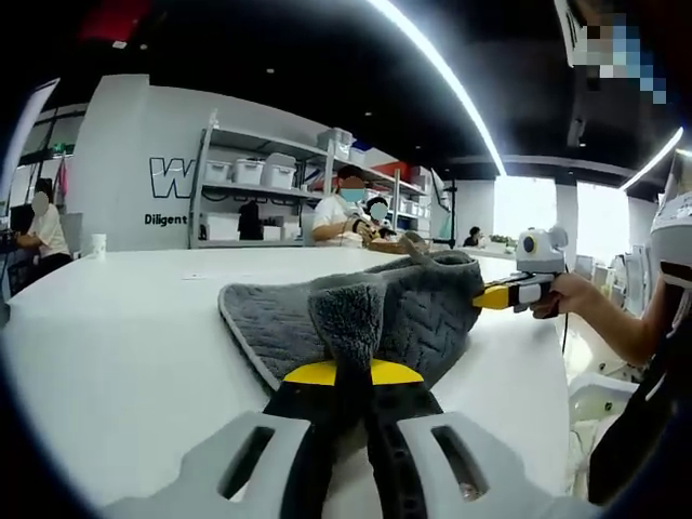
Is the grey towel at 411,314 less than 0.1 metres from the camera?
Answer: No.
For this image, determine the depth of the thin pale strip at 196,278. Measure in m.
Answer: 0.401 metres.
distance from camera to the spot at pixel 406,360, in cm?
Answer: 15.8 centimetres.
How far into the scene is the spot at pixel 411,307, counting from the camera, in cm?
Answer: 18.9 centimetres.
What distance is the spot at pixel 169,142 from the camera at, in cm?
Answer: 173.1 centimetres.
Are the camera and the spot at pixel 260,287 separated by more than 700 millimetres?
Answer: No.
